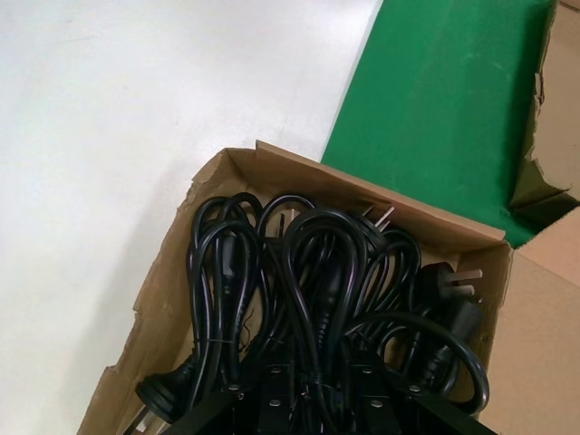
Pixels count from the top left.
1. Pixel (458, 244) is less than 600 millimetres from camera, true?
a) No
b) Yes
b
2. what is distance of pixel (81, 367) to the camera
a) 110 millimetres
b) 239 millimetres
b
3. Give me the range from the camera to pixel (130, 316).
a) 251 millimetres
b) 118 millimetres
a
